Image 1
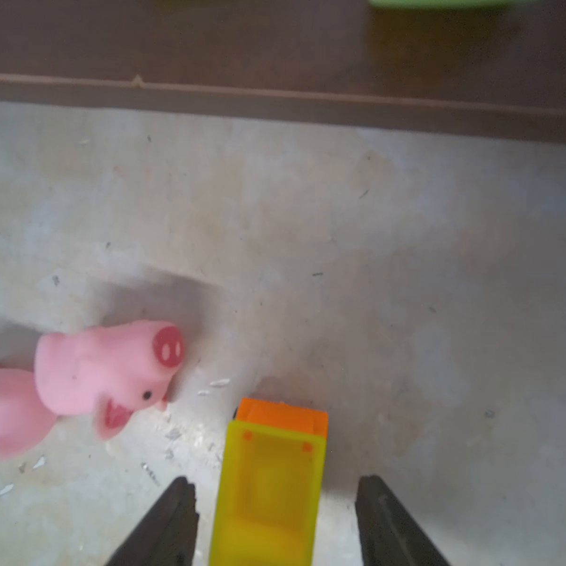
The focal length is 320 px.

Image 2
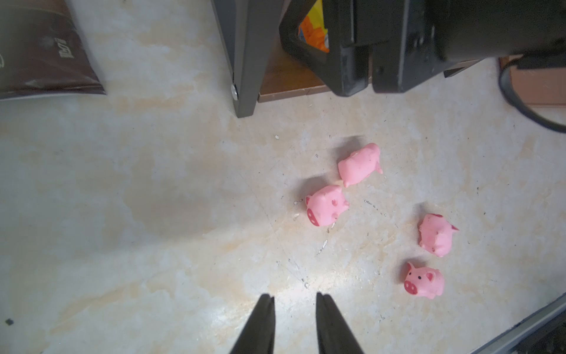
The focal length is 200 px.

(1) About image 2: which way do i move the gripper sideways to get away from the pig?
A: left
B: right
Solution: A
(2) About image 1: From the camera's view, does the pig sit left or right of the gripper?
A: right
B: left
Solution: B
